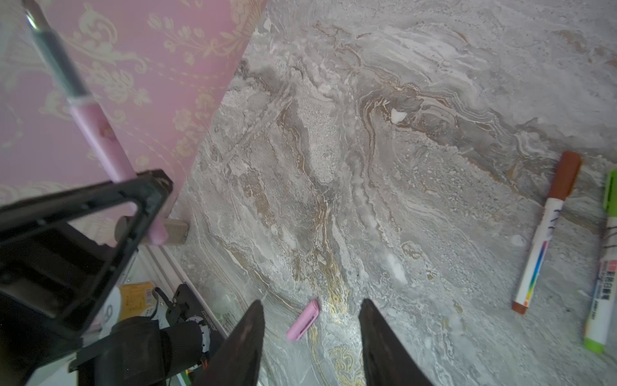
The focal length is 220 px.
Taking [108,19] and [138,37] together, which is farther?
[138,37]

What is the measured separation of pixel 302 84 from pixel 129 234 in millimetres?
335

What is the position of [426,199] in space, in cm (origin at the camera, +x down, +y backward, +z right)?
(1.1, -25.0, 13.7)

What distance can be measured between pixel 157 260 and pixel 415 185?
54.1cm

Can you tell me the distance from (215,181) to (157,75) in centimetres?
23.4

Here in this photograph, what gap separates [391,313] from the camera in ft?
0.80

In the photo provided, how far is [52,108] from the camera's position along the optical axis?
1.164ft

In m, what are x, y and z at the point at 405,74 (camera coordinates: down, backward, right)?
(-0.145, -0.293, 0.131)

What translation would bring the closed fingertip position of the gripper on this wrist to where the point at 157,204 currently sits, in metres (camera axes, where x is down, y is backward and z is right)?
(-0.042, -0.030, -0.088)

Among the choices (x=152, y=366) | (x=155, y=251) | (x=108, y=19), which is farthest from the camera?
(x=155, y=251)

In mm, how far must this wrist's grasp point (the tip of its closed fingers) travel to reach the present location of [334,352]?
220

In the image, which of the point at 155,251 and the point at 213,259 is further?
the point at 155,251

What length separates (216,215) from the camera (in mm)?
418

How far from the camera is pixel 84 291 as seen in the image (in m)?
0.11

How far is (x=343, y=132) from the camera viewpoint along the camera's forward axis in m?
0.32

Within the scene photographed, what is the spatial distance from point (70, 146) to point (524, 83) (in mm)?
675

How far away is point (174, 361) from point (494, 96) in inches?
20.32

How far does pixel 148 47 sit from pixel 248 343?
53.7 cm

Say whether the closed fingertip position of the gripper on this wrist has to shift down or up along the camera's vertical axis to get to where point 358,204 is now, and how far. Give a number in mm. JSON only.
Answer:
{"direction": "up", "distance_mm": 32}

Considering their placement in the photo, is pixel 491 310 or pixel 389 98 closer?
pixel 491 310

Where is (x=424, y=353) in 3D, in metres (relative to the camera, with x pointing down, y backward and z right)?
(0.158, -0.223, 0.119)

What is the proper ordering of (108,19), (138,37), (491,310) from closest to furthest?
1. (491,310)
2. (108,19)
3. (138,37)

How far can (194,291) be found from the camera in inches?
16.01

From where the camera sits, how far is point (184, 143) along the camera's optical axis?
20.85 inches

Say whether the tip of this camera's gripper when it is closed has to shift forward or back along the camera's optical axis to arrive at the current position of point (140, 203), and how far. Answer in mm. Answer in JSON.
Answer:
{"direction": "forward", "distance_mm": 25}

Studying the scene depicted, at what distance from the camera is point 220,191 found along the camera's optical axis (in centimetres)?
42.7

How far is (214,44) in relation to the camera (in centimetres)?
49.6
